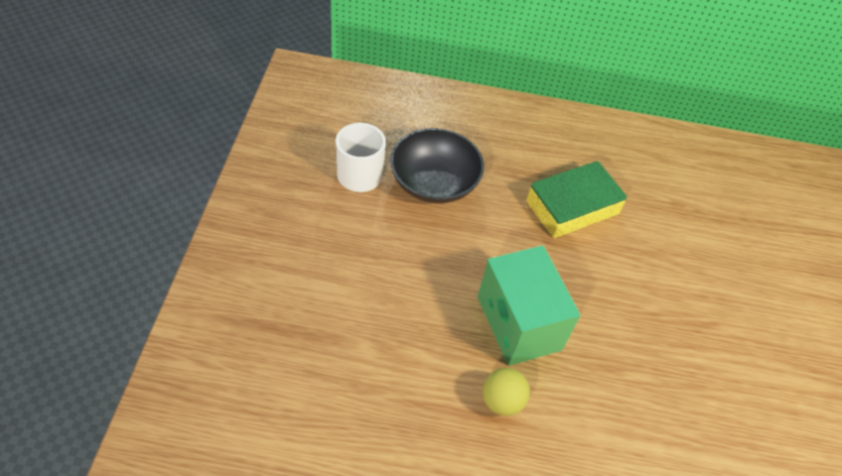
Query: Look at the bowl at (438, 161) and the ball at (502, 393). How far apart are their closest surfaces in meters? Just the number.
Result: 0.20
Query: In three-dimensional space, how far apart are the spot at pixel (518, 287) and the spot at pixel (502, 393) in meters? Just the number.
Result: 0.10
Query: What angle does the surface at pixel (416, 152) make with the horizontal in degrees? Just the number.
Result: 46
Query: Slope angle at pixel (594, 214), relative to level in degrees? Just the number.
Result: 88
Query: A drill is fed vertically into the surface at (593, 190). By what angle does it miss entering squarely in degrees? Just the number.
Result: 0
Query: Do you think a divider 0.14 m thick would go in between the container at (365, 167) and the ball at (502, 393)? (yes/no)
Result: yes
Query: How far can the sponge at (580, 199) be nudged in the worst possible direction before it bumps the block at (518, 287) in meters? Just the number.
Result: 0.07
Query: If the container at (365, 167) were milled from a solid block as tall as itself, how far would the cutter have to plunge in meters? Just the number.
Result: 0.05
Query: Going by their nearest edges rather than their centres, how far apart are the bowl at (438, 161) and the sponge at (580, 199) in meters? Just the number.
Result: 0.05
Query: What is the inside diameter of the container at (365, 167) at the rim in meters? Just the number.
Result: 0.05
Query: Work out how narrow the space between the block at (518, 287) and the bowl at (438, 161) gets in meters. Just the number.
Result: 0.10
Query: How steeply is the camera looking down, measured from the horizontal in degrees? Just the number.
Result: 54
